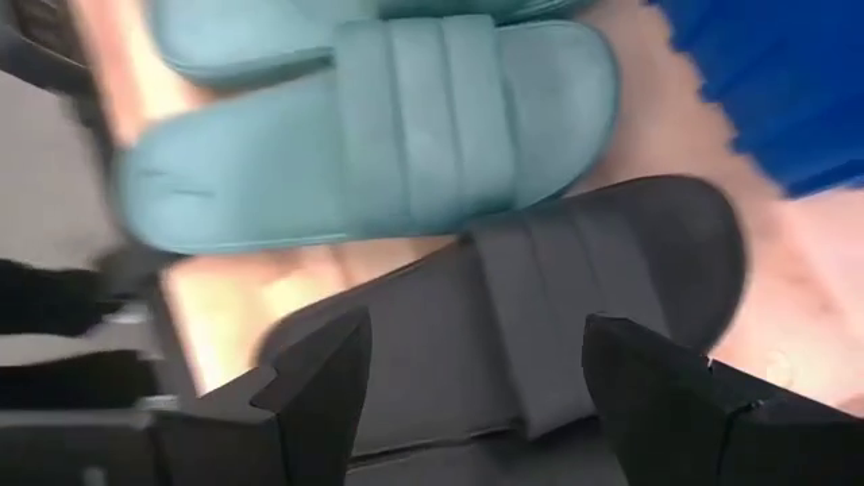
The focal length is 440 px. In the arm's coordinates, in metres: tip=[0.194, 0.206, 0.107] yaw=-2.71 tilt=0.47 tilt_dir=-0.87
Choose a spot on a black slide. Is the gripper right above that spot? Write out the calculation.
Black slide: at (540, 316)
Going straight down, the gripper lands at: (483, 305)
Gap right in the picture ≈ 0.023 m
Gap up in the picture ≈ -0.003 m
Picture right, in the arm's axes = (cos(yaw), sin(yaw)) = (cos(-2.71), sin(-2.71)) = (-0.908, -0.418)
Picture up, in the arm's axes = (-sin(yaw), cos(yaw)) = (0.418, -0.908)
Move = gap right * picture right + gap up * picture up = 0.023 * (-0.908, -0.418) + (-0.003) * (0.418, -0.908) = (-0.022, -0.007) m
New position = tip + move = (0.194, 0.206) + (-0.022, -0.007) = (0.172, 0.199) m
Distance to move = sqrt((-0.022)^2 + (-0.007)^2) = 0.023 m
Lined up (within 0.02 m)? 0.023 >= 0.02, so no
